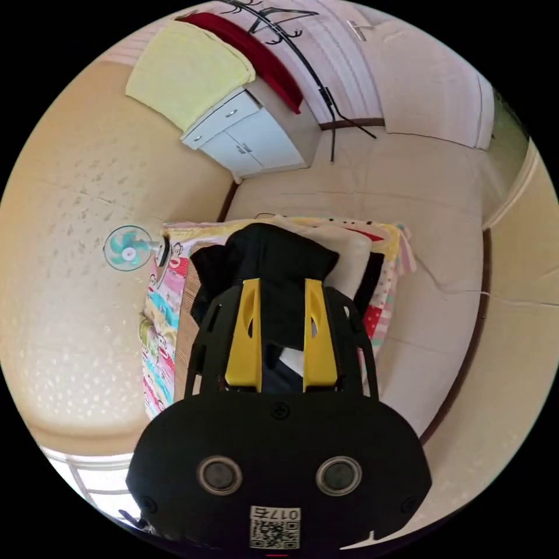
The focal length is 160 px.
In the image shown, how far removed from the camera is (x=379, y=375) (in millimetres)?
532

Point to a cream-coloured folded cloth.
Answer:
(349, 259)

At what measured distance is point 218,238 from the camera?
0.483m

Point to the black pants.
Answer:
(273, 268)
